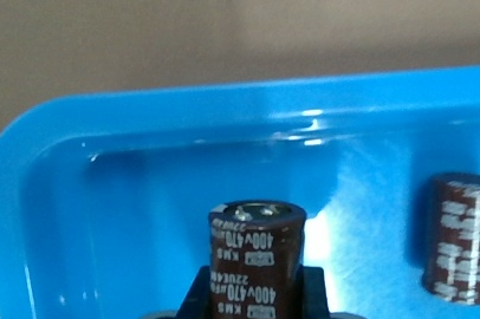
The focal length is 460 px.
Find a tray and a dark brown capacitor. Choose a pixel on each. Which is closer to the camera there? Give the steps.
Tray: at (102, 186), depth ≈ 17.9 cm
Dark brown capacitor: at (257, 235), depth ≈ 12.4 cm
Depths: 12.4 < 17.9
Closer: dark brown capacitor
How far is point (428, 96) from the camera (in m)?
0.156
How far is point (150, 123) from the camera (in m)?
0.148
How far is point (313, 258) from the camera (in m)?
0.193
